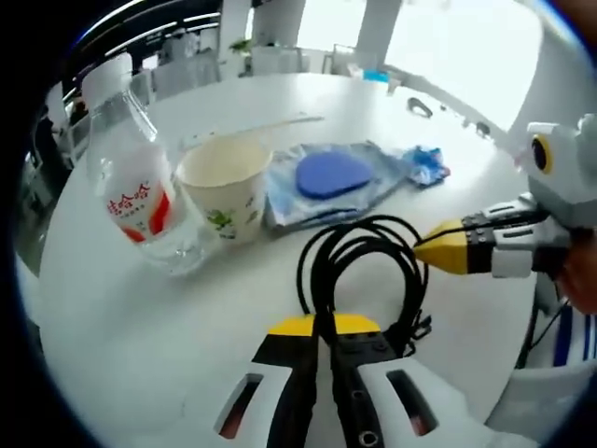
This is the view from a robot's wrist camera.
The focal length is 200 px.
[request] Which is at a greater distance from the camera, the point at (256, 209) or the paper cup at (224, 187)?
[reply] point at (256, 209)
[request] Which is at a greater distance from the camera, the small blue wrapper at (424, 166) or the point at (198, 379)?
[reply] small blue wrapper at (424, 166)
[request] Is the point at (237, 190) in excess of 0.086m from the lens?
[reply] Yes
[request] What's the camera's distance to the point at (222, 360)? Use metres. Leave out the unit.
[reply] 0.117
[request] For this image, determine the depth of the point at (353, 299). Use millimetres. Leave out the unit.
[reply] 166
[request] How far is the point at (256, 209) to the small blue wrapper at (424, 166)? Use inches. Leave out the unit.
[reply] 11.9
